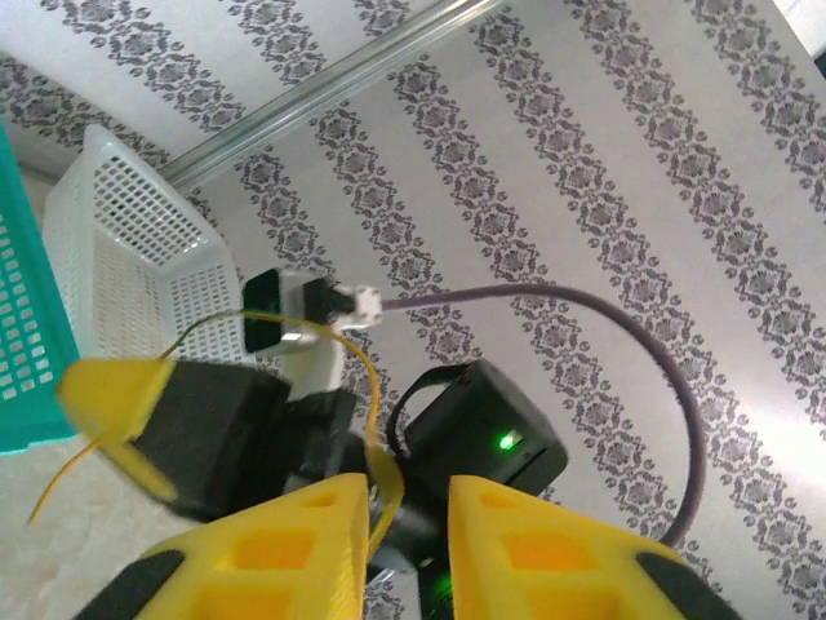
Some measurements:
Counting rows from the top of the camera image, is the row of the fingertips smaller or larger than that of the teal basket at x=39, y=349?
larger

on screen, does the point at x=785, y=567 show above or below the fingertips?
below

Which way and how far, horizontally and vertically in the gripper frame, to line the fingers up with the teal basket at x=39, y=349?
27.2 centimeters left; 11.4 centimeters down

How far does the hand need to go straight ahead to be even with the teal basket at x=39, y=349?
25.1 centimeters

